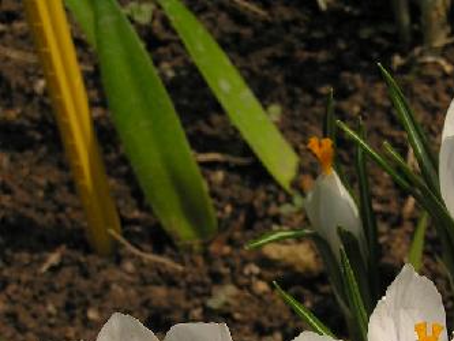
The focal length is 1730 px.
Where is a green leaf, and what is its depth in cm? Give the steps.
Location: (367, 218)
Edges: (360, 123), (376, 299)
Size in pixels = √((376 − 360)² + (299 − 123)²) = 177 px
Physical size ≈ 5.3 cm
Depth = focal length × physical size / size in pixels = 1730 × 5.3 / 177 = 51.8 cm
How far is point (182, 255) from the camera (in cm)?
65.1
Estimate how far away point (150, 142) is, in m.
0.62
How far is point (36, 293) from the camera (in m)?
0.64
